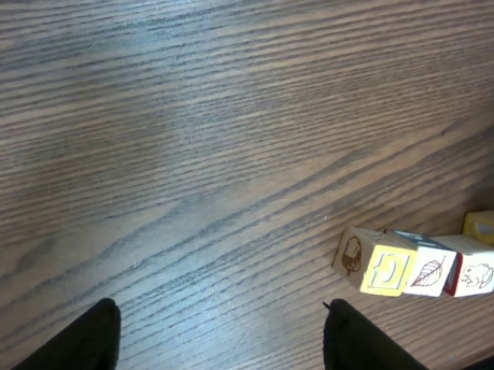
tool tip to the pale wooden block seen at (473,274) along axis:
10 centimetres.
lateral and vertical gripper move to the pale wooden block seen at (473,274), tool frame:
Right 16 centimetres / down 7 centimetres.
